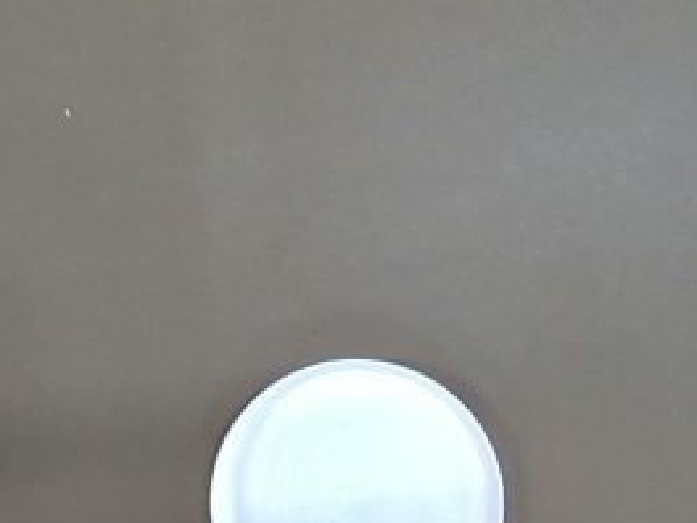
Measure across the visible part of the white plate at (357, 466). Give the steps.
Physical span ≈ 18.3 cm
Edges: (212, 503), (502, 503)
Span in the image = 502 − 212 = 290 px
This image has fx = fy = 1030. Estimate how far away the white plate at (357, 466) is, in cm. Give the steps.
Distance from the camera = focal length × physical span ÷ span in the image = 1030 × 18.3 ÷ 290 = 65.0 cm
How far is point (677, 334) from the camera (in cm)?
63.8
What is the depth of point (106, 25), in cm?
62.9
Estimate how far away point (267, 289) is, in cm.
64.4
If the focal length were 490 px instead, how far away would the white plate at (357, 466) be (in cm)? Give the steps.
Distance from the camera = focal length × physical span ÷ span in the image = 490 × 18.3 ÷ 290 = 30.9 cm
